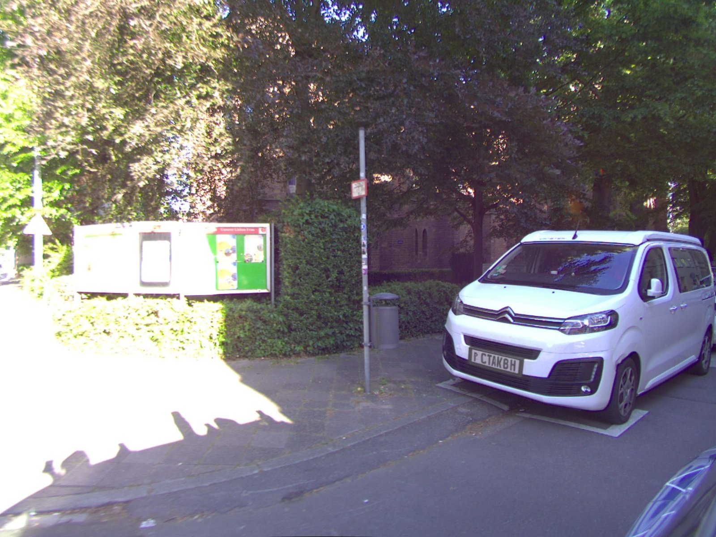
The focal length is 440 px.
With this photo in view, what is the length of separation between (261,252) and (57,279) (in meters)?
3.71

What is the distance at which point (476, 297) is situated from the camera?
16.9 ft

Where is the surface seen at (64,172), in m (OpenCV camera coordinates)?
(-11.86, -3.72, 17.01)

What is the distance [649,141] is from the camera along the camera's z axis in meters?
11.7

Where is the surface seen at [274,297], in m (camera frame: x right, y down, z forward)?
(-1.35, 0.46, 7.08)

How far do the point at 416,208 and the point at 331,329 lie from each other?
41.1 ft

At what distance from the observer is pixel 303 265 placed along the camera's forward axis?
6.56 meters

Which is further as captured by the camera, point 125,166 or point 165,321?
point 125,166

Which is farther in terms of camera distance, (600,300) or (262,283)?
(262,283)

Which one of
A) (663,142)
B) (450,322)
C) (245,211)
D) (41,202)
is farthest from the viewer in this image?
(41,202)

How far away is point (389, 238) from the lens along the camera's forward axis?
26884mm

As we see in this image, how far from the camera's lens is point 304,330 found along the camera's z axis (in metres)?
6.66

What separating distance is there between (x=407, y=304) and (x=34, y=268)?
571 inches

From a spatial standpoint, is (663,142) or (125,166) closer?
(125,166)

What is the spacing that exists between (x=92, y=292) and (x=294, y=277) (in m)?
3.63

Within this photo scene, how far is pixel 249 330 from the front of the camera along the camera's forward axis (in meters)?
6.42

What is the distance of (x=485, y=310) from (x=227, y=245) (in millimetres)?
3978

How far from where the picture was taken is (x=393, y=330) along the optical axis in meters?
8.04

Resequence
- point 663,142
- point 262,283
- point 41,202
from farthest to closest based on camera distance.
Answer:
point 41,202 > point 663,142 > point 262,283

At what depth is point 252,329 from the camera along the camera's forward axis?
21.1 ft

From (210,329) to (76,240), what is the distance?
2.87 metres

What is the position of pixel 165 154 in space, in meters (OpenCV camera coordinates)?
(-2.61, -1.48, 5.80)

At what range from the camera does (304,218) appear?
654 centimetres
